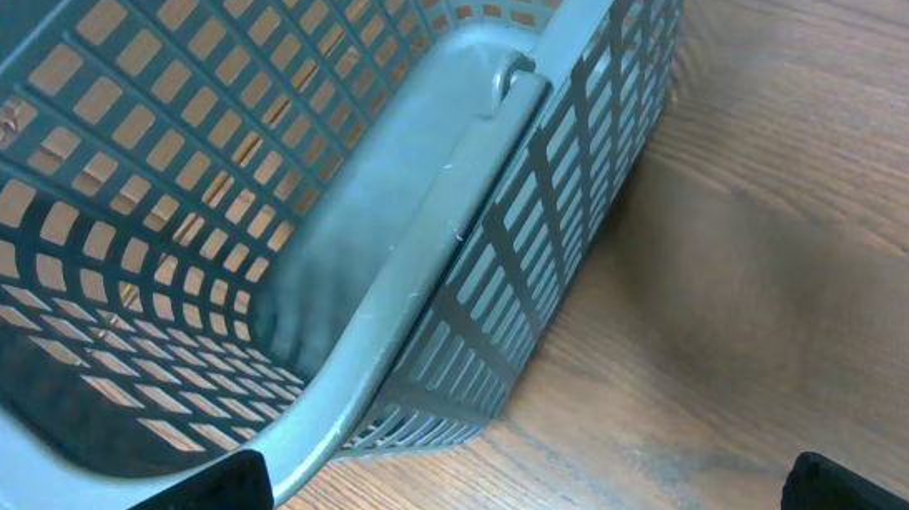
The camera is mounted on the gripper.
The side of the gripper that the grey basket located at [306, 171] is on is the left.
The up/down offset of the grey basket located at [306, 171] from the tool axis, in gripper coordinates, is 3.4 cm down.
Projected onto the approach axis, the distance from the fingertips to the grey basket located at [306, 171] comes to 37.0 cm.
